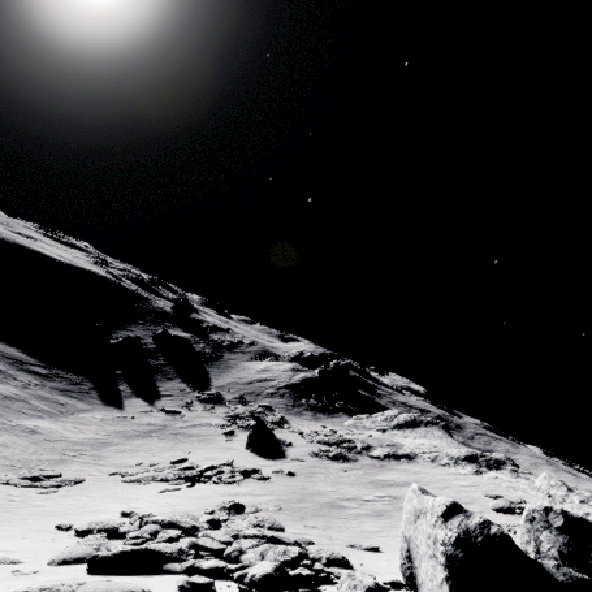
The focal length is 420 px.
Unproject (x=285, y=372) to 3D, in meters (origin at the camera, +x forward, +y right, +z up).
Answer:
(51.47, -1.09, -10.02)

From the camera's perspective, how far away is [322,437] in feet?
103

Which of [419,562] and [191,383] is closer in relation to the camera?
[419,562]

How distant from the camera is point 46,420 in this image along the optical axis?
3172cm

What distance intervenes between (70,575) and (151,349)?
50285mm

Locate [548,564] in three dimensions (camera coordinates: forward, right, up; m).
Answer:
(5.79, 3.93, -4.20)

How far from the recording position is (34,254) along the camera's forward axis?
75.8m

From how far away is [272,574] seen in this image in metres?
6.67

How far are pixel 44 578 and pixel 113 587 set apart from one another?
103 inches

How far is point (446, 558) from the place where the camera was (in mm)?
6077

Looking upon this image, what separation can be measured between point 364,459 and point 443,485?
21.8 feet

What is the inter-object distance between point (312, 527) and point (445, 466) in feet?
53.5

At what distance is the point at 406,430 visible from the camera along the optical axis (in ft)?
122

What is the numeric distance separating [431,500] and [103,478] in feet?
69.9

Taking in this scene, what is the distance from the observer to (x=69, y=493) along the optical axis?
19.3m

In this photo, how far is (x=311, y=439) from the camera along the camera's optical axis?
1256 inches

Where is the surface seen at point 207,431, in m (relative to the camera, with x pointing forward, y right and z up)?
(34.62, -7.23, -11.60)

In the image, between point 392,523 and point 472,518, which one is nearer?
point 472,518

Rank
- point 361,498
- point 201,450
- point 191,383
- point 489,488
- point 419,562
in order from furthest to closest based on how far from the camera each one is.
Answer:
point 191,383, point 201,450, point 489,488, point 361,498, point 419,562

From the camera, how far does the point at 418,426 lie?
1491 inches

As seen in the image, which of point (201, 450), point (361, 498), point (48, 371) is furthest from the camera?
point (48, 371)

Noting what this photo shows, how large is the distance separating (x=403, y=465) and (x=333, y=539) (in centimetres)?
1508
